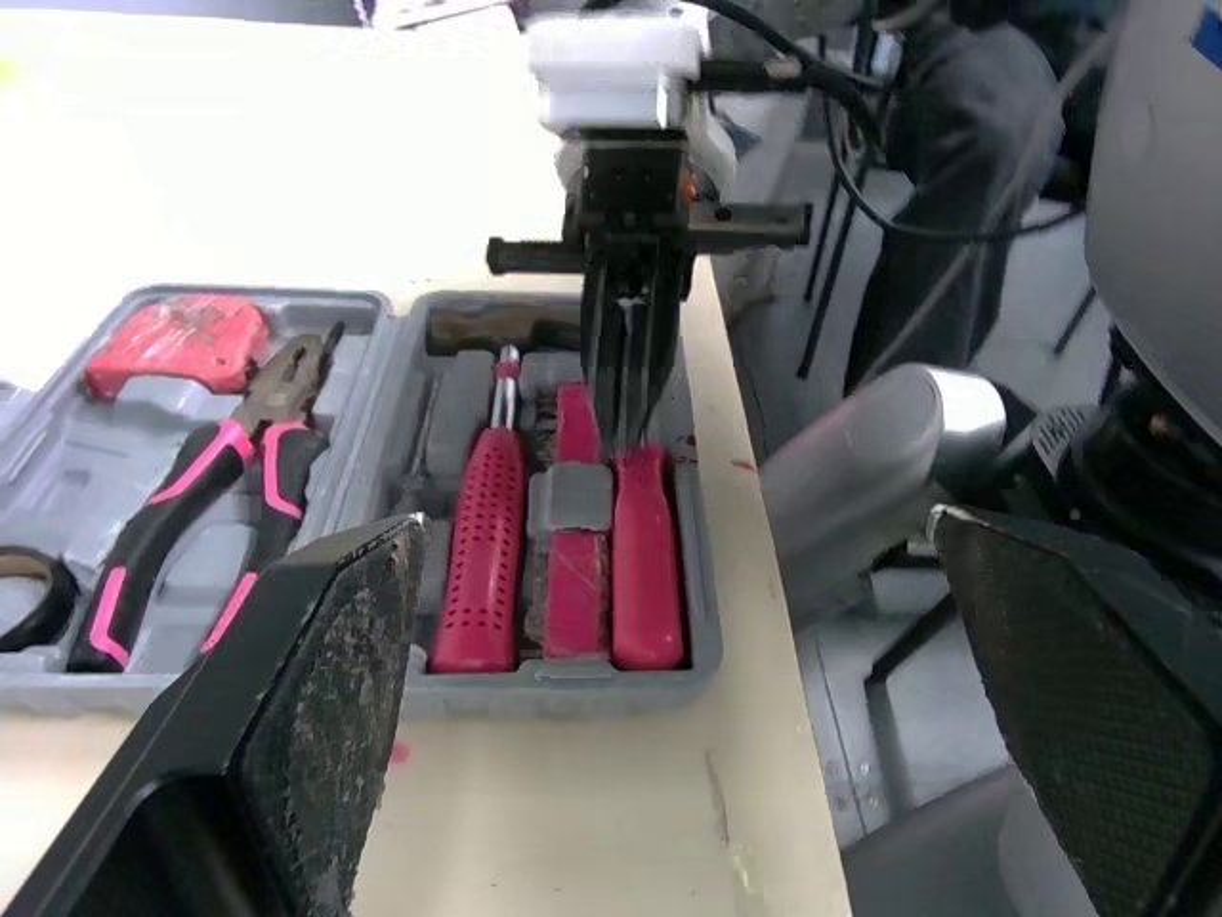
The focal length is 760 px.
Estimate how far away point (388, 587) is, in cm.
8.7
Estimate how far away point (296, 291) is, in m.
0.329
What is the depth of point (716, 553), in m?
0.255
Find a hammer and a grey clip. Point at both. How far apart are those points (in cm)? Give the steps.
Hammer: at (487, 516), depth: about 24.2 cm
Grey clip: at (571, 499), depth: about 24.7 cm
Difference across the image: about 2.7 cm
Depth difference = 24.7 - 24.2 = 0.5 cm
Straight-line distance = sqrt(difference across the image^2 + depth difference^2) = sqrt(2.7^2 + 0.5^2) = 2.7 cm
